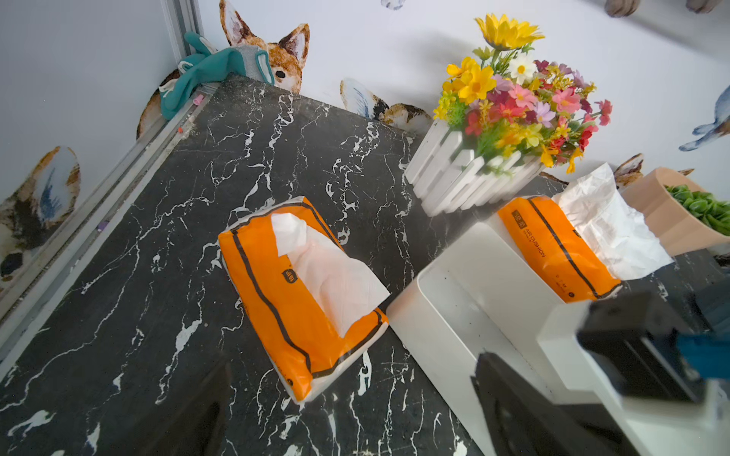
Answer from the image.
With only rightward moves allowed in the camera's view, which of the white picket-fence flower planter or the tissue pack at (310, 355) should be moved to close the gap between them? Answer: The tissue pack
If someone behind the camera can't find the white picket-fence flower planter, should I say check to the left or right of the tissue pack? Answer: Right
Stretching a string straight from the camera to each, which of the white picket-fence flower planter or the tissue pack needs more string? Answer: The white picket-fence flower planter
